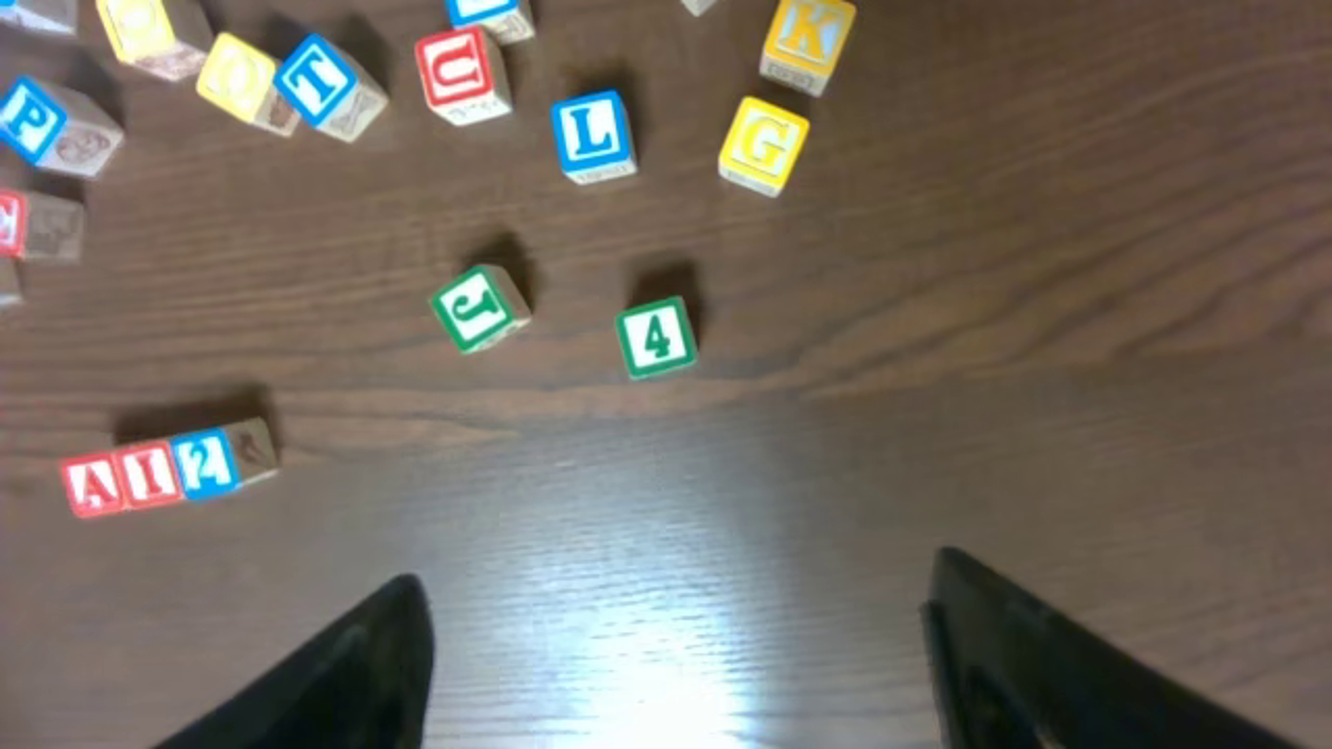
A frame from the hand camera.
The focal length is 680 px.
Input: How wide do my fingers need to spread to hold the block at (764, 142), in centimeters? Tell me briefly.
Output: The block at (764, 142) is roughly 3.0 centimeters across.
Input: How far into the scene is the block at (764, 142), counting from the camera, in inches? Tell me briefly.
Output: The block at (764, 142) has a depth from the camera of 11.1 inches.
